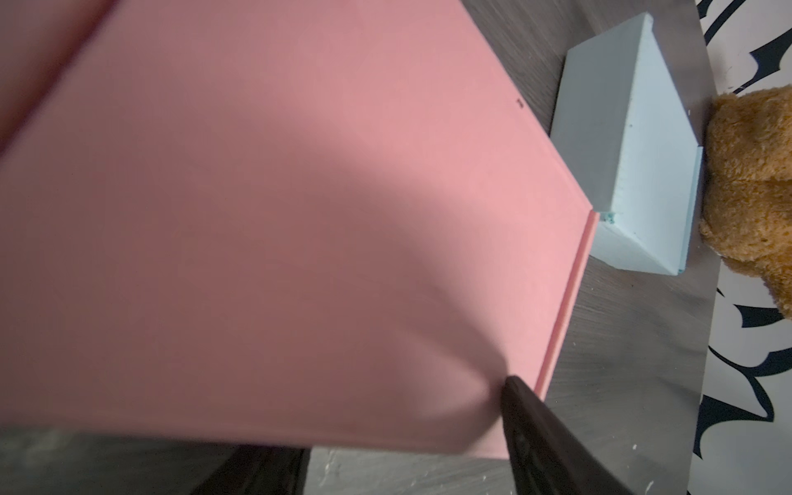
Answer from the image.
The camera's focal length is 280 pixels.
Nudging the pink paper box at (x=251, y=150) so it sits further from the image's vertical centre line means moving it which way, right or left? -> left
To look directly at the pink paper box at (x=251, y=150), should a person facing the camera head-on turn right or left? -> right
